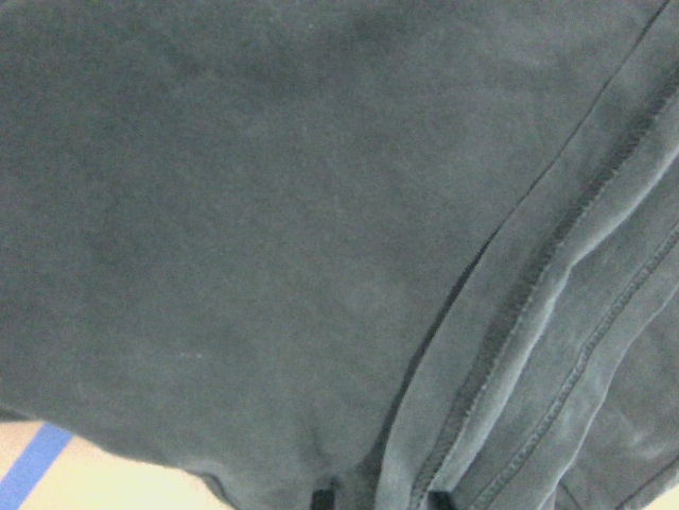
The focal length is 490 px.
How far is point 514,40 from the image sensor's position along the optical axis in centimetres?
16.4

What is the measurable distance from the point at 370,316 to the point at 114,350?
8.1 centimetres

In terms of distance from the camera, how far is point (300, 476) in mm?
167

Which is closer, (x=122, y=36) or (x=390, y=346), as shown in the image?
(x=122, y=36)

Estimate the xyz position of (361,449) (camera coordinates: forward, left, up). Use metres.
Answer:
(0.170, -0.007, -0.068)

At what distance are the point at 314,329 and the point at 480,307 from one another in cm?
5.7

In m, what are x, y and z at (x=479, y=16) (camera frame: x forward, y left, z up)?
(0.159, -0.045, 0.077)

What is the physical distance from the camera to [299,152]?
15.4cm

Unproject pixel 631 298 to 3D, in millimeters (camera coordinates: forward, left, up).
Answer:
(194, -115, -18)

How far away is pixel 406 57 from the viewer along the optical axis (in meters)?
0.156

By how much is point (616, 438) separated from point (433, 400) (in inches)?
3.74

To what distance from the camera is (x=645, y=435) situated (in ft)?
0.683

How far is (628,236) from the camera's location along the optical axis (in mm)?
189

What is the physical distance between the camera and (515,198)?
0.175 m

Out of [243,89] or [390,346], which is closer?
[243,89]

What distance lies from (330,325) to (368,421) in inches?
1.44

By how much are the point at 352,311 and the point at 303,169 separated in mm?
50

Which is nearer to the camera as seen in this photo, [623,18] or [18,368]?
[18,368]

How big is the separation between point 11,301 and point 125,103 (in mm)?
64

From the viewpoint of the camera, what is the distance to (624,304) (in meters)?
0.194

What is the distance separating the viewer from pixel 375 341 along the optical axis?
17.0 cm
